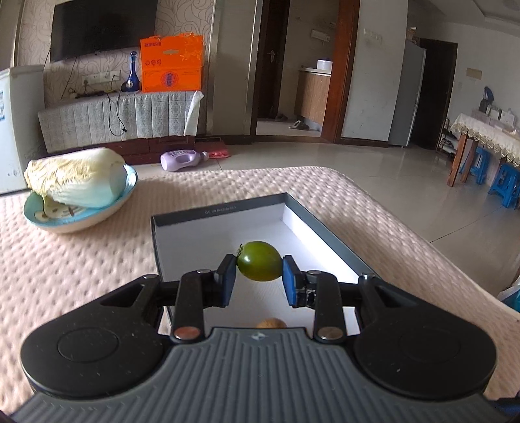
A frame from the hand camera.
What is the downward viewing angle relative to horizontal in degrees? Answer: 32
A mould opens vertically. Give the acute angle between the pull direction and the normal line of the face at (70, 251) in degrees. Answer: 0
